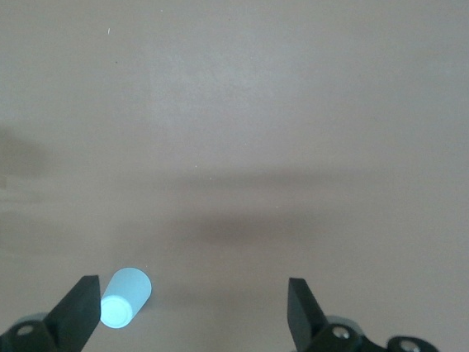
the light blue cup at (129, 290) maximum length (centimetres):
10.2
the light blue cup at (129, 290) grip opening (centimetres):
6.4
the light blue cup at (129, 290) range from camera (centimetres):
52.2
